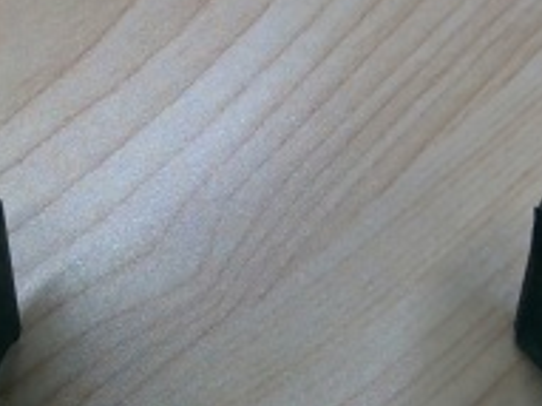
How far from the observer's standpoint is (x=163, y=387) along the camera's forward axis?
3.73 inches

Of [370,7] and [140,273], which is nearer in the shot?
[140,273]

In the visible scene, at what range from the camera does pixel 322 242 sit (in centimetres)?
10.8

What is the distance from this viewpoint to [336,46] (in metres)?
0.13

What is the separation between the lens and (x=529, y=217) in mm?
114

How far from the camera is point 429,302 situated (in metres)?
0.10

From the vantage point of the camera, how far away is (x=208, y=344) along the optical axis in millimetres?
99

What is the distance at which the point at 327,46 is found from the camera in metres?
0.13

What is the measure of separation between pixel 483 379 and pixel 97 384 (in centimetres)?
6.2

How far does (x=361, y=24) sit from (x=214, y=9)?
3.1 cm

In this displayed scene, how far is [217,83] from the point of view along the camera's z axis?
122 millimetres

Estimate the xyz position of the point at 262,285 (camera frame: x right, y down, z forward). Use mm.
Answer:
(-2, 14, 104)

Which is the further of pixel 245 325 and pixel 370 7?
pixel 370 7

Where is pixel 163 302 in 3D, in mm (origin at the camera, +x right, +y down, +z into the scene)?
(-18, 17, 101)

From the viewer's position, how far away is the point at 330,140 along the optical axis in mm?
118

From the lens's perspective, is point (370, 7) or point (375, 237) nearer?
point (375, 237)

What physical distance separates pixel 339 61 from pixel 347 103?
1.0 cm

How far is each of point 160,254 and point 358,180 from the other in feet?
0.13

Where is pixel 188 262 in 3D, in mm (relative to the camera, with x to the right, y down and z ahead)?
(-14, 10, 105)
